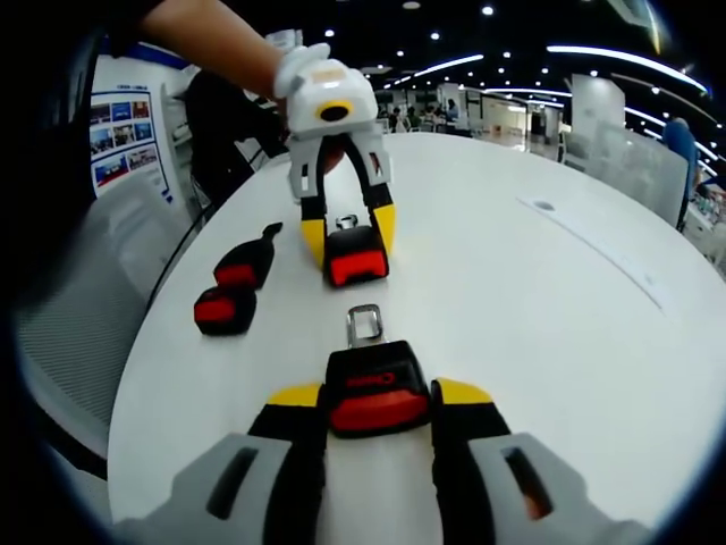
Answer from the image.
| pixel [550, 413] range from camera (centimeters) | 9.3 |
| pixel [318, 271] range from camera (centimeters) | 22.7 |
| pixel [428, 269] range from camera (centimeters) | 21.2 |
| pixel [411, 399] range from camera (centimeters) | 9.7 |
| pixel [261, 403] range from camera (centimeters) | 12.3 |
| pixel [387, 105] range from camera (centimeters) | 517.7 |
